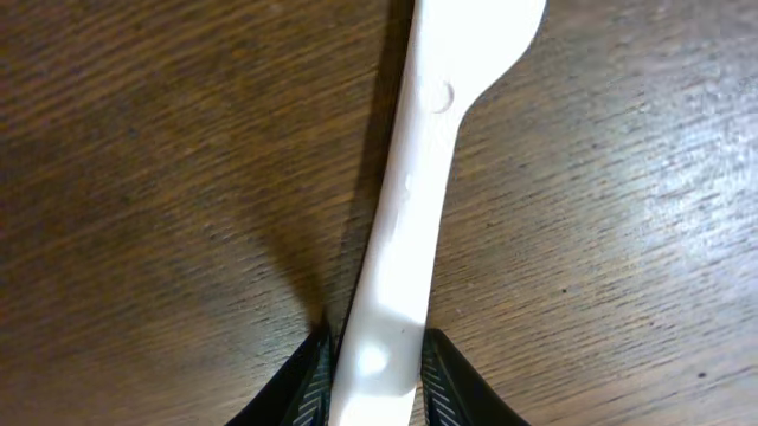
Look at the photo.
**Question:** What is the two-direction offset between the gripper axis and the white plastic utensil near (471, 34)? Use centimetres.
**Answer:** Right by 1.8 centimeters; up by 7.1 centimeters.

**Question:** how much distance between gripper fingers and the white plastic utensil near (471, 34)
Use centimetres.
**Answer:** About 7.3 centimeters.

